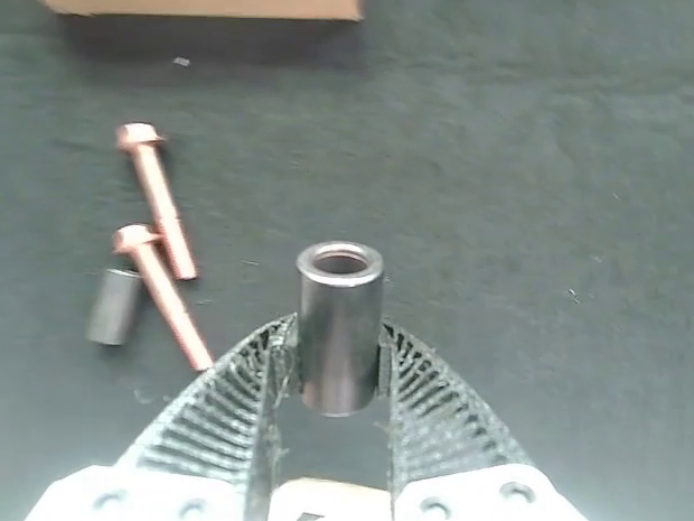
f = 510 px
What is the Euclidean distance between the spot at pixel x=296, y=72 and the sleeve near x=340, y=295? Answer in a sentence. I get 19.1 centimetres.
What is the true 3D distance from the spot at pixel x=413, y=85 to the spot at pixel x=302, y=74? Tell me briefly. Roughly 5.8 centimetres in a straight line.
Which sits in front relative to the camera, the spot at pixel x=302, y=74 or the sleeve near x=340, y=295? Answer in a sentence. The sleeve near x=340, y=295 is closest.
